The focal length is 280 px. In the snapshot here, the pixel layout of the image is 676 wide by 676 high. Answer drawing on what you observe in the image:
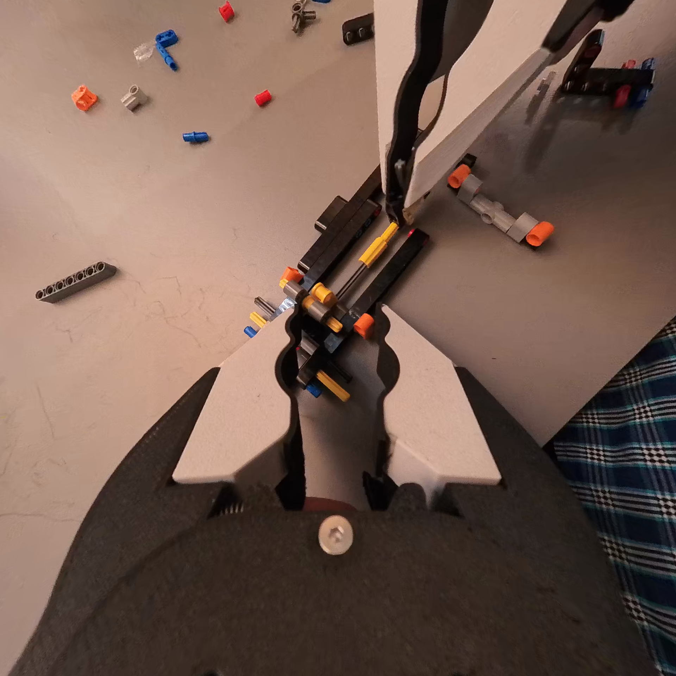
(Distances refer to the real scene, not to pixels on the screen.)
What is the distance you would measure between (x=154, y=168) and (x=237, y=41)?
0.106 metres

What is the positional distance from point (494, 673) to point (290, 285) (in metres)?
0.122

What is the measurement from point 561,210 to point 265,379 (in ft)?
0.547

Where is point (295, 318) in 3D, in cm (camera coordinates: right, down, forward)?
(-1.8, -0.8, 12.3)

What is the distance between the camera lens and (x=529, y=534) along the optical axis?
0.172 ft

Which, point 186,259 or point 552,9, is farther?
point 186,259

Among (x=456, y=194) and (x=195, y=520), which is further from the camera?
(x=456, y=194)

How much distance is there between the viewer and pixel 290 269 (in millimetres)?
151

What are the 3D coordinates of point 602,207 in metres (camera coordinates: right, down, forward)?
(0.132, -0.065, 0.141)

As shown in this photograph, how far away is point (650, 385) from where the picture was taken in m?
0.135

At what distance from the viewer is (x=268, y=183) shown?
17.8 centimetres

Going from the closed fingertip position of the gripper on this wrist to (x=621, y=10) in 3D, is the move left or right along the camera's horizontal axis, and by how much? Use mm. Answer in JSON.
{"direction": "right", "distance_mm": 86}

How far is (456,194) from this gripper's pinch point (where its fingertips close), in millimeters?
91

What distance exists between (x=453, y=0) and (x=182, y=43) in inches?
8.17

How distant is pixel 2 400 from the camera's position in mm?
191

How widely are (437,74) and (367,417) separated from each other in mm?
161

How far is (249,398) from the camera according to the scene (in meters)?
0.082

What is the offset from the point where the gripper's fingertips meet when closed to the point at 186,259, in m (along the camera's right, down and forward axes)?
(-0.097, -0.035, 0.030)

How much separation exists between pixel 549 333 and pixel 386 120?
0.398ft

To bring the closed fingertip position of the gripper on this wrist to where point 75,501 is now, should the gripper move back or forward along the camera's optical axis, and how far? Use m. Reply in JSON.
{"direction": "forward", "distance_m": 0.019}

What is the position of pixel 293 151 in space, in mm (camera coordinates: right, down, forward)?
(-28, -117, 178)

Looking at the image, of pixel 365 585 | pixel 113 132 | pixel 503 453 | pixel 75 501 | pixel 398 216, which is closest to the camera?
pixel 365 585

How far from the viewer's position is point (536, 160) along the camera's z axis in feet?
0.493

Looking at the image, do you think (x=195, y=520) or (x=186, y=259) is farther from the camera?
(x=186, y=259)

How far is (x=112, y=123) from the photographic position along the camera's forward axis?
0.209 meters

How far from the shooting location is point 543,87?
15.4cm

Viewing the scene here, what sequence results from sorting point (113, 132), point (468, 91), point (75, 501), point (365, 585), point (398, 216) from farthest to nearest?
1. point (113, 132)
2. point (75, 501)
3. point (398, 216)
4. point (468, 91)
5. point (365, 585)
